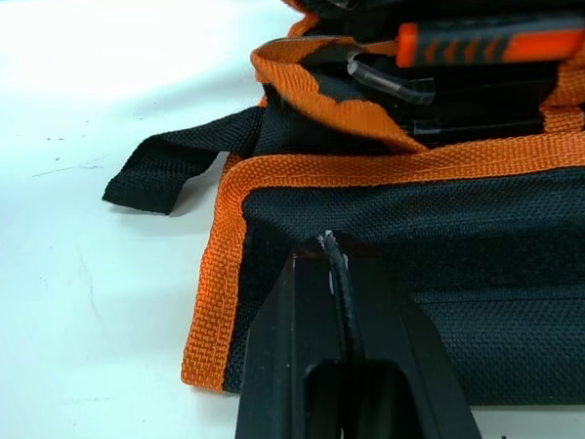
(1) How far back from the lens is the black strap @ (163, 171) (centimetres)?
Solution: 12.2
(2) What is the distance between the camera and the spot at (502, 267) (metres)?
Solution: 0.092
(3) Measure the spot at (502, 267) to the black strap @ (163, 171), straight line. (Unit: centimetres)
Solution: 10.0
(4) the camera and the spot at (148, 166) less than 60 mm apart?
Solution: No.
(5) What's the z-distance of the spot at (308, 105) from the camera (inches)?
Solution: 4.0
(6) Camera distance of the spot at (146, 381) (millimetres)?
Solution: 91
